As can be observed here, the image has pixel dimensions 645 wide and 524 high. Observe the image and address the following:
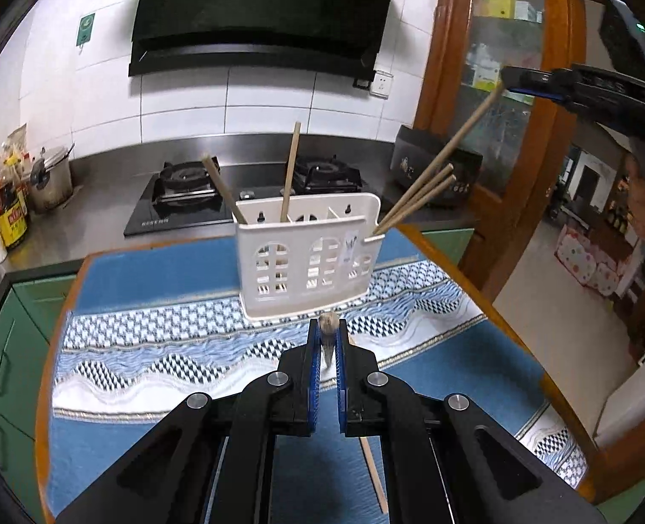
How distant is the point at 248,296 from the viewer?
312mm

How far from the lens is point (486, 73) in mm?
702

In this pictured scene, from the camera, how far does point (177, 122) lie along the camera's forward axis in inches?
29.24

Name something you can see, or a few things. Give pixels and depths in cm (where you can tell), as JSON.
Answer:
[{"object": "blue patterned mat", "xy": [157, 360], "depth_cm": 25.7}, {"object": "white slotted utensil holder", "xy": [308, 258], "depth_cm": 30.2}, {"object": "small wooden-edged table", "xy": [517, 335]}, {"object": "chopstick", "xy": [450, 147]}]

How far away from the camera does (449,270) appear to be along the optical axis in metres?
0.51

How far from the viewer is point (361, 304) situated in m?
0.39

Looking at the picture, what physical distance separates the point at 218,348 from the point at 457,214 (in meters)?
0.86

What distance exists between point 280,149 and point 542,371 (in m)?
1.04

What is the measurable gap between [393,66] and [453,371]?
1154 millimetres

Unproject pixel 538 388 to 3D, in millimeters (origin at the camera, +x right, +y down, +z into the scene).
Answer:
(333, 198, 265)

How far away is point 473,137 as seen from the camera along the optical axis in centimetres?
87.1

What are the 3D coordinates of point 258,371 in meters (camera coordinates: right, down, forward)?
(-0.074, 0.125, 0.276)

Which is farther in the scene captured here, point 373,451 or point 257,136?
point 257,136

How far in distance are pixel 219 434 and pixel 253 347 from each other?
24.8cm

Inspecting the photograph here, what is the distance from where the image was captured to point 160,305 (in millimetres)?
326

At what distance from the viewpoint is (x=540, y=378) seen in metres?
0.28

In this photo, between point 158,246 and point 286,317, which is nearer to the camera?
point 286,317

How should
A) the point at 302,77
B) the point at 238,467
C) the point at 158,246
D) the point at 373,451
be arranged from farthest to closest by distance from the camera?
the point at 302,77
the point at 158,246
the point at 373,451
the point at 238,467
